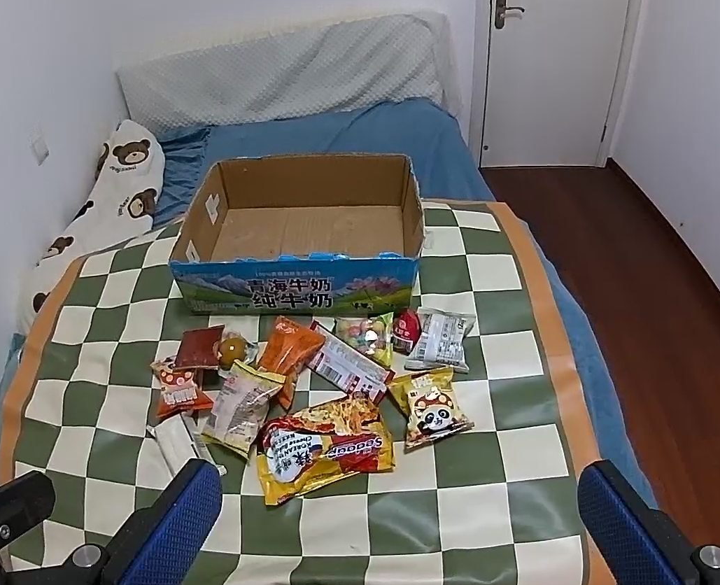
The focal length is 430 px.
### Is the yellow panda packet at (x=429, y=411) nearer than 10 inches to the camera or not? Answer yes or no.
No

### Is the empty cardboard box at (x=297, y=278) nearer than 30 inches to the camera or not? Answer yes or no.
Yes

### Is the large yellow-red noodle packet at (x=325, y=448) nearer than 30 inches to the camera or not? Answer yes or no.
Yes

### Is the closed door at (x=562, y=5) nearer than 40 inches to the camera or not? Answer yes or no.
No

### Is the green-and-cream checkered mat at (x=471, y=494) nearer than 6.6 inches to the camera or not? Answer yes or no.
No

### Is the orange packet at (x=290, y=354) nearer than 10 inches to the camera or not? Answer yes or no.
No

